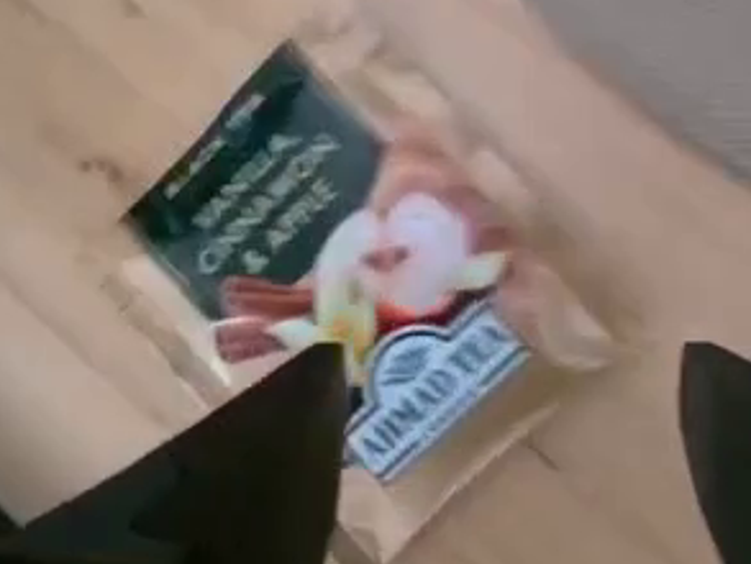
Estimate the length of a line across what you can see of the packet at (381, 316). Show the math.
Physical size ≈ 7.5 cm
Endpoints: (208, 129), (504, 449)
Apparent size = √((504 − 208)² + (449 − 129)²) = 436 px
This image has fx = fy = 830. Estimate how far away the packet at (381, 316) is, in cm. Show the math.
Distance = focal length × physical size / apparent size = 830 × 7.5 / 436 = 14.3 cm
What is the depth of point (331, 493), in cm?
9.7
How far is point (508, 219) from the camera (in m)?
0.136
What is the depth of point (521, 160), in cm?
13.6
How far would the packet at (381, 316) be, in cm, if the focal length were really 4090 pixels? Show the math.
Distance = focal length × physical size / apparent size = 4090 × 7.5 / 436 = 70.4 cm
